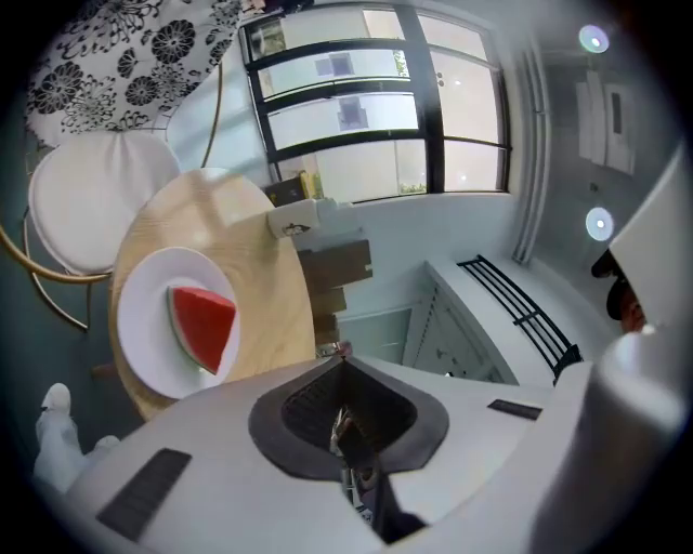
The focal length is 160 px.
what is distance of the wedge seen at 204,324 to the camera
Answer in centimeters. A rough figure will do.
The camera is 11 centimeters from the wedge seen at 204,324.
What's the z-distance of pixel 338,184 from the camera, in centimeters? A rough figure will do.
Around 228 centimeters.
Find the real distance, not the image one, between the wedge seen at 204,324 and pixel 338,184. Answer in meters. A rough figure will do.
I get 2.61 meters.
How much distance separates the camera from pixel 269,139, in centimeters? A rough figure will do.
About 181 centimeters.
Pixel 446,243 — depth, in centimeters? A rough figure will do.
I'd estimate 251 centimeters.
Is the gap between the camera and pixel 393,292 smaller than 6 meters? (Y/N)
Y
